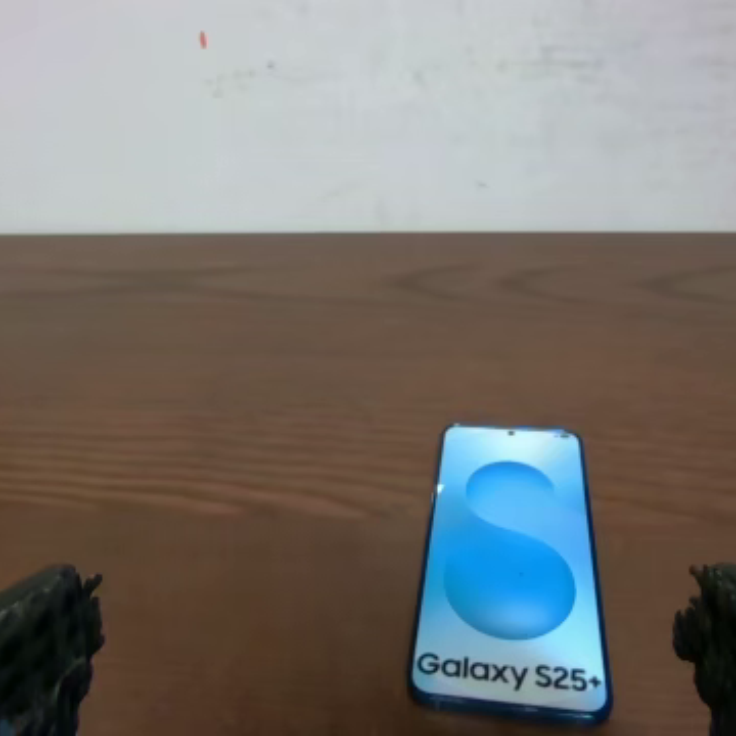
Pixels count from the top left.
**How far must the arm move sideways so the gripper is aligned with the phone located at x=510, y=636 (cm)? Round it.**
right by 5

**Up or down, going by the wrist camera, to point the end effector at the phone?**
down

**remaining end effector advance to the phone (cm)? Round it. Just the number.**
12

